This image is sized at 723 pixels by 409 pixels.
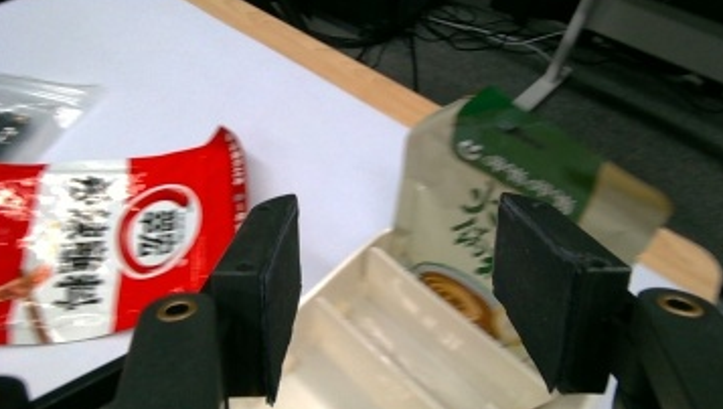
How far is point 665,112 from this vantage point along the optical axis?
166.0cm

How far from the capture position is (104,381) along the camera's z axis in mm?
62

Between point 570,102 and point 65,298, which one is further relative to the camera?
point 570,102

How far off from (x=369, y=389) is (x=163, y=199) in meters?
0.22

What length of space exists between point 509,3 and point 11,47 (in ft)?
6.59

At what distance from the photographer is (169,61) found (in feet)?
1.55

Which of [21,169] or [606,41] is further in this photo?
[606,41]

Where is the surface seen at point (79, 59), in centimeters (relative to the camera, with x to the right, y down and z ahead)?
(-29.8, -15.4, 46.0)

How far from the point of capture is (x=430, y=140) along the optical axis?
0.23m

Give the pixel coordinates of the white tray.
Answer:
(387, 357)

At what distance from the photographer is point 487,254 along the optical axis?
240mm

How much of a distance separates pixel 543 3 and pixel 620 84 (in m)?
0.50

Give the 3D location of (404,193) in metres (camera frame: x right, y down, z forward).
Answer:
(0.026, -0.007, 0.265)

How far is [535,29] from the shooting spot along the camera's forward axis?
1959 mm

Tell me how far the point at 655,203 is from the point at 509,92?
157.1 centimetres

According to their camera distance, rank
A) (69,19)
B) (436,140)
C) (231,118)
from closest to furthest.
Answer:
1. (436,140)
2. (231,118)
3. (69,19)

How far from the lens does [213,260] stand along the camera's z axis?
0.30m

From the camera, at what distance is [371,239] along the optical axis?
0.29 metres
